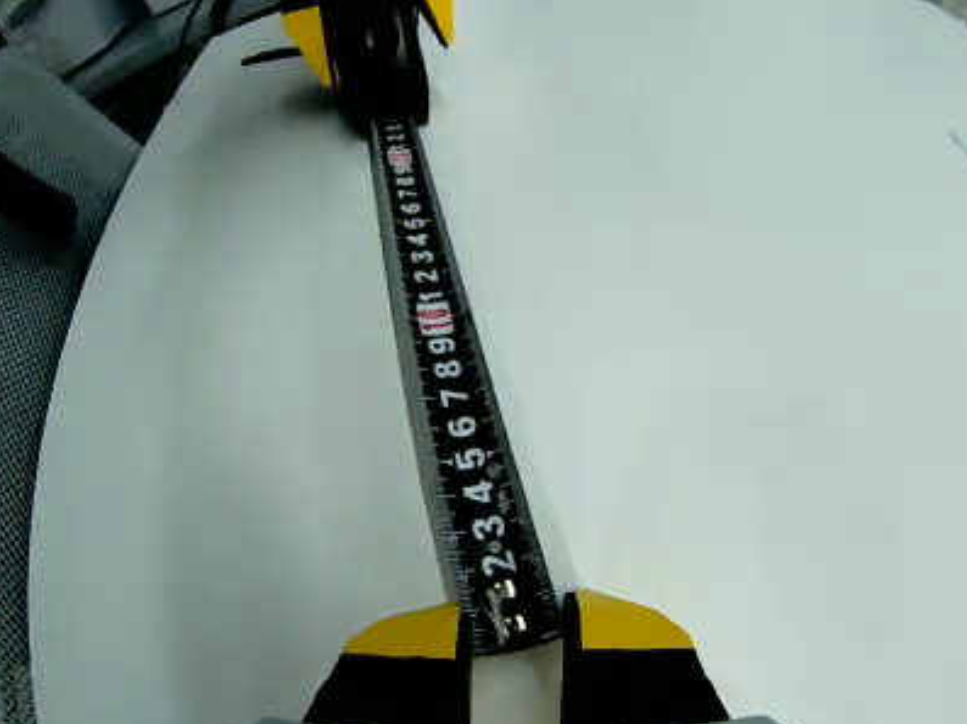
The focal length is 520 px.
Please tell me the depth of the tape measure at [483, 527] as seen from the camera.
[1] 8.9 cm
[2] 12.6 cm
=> 2
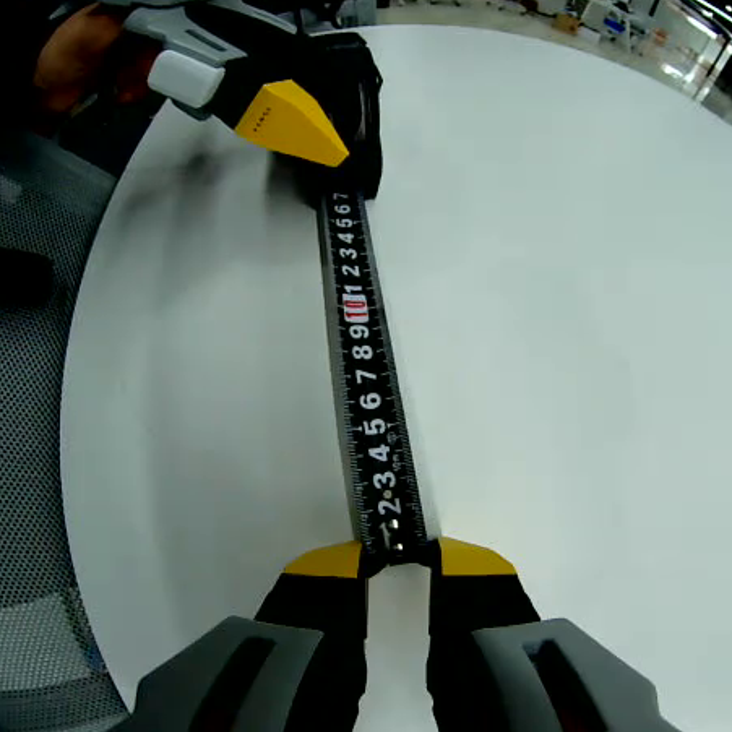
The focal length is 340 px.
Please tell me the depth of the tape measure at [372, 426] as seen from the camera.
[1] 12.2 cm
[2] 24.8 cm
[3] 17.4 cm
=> 1
